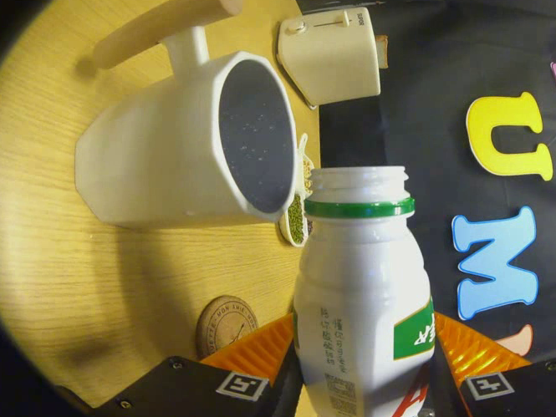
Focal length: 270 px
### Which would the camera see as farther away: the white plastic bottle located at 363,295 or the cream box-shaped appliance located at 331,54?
the cream box-shaped appliance

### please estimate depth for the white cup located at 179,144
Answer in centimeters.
8.7 centimeters

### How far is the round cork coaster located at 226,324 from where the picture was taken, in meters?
0.221 meters

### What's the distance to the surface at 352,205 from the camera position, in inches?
3.3 inches

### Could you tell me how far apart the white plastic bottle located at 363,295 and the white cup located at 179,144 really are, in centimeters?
8.3 centimeters

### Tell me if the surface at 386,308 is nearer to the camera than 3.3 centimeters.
nope

